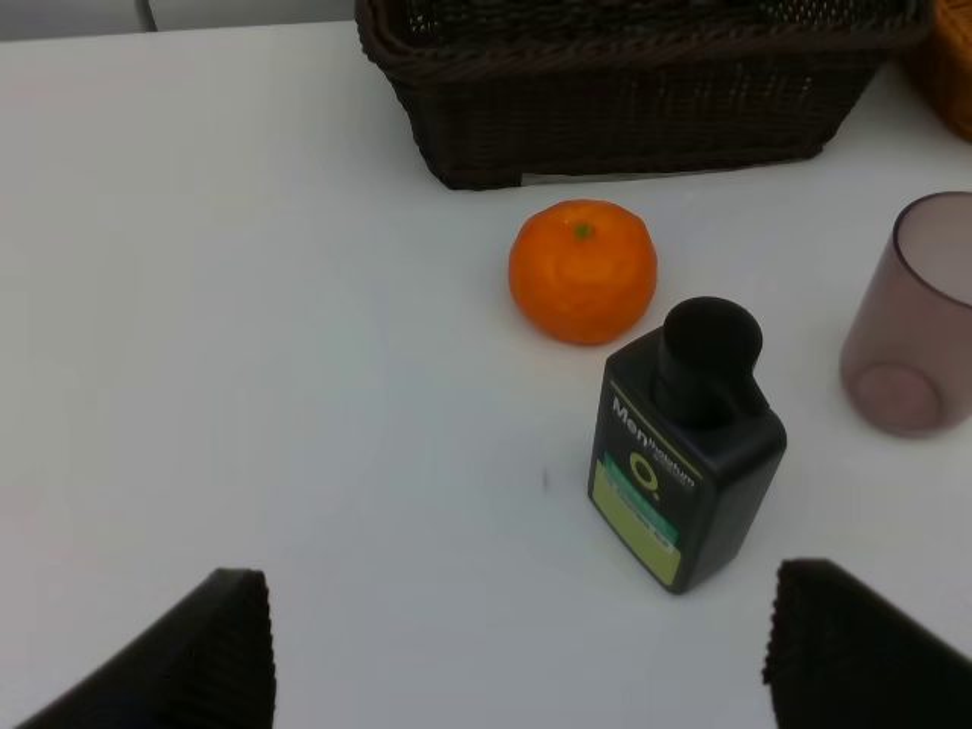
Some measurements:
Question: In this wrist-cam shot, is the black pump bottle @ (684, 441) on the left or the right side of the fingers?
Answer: I'm going with right.

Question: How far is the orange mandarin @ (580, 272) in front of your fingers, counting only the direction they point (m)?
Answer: Roughly 0.317 m ahead of the tips.

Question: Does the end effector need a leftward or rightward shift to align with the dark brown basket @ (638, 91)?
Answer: Right, no doubt.

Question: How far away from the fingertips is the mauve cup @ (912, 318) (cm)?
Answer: About 30.5 cm.

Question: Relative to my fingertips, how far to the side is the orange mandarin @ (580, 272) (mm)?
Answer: 39 mm to the right, more or less.

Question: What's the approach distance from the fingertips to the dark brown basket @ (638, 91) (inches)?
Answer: Close to 15.7 in.

